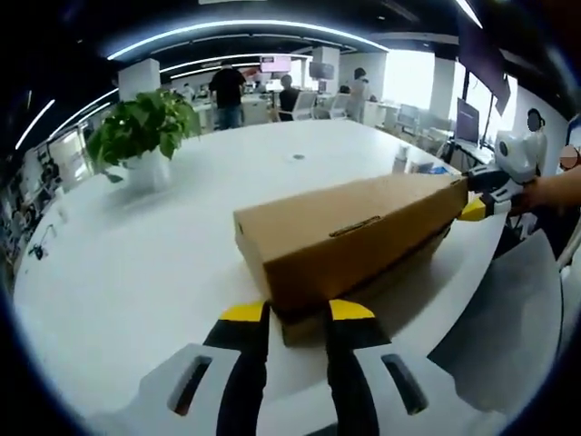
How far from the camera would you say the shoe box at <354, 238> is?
About 0.103 m.

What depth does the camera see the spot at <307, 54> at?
About 4.836 m.

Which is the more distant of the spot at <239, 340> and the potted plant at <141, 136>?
The potted plant at <141, 136>.

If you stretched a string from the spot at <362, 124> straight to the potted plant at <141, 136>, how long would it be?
About 1.221 m.

